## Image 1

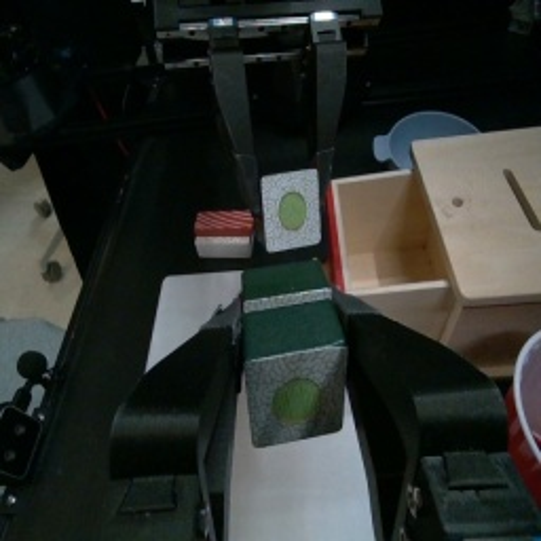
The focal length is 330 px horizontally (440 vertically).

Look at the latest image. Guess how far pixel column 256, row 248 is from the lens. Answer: approx. 42.4 centimetres
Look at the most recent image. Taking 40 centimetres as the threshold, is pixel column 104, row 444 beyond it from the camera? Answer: no
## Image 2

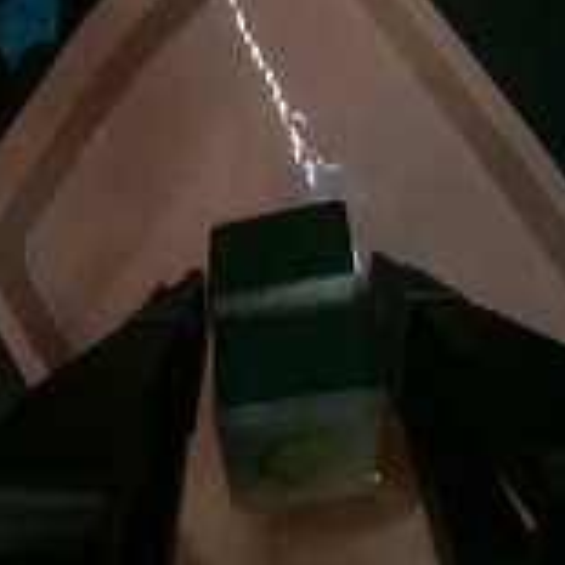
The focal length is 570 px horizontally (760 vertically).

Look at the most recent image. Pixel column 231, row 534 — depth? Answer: approx. 17.5 centimetres
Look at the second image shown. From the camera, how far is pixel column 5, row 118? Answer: approx. 18.1 centimetres
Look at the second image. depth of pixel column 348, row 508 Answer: approx. 17.3 centimetres
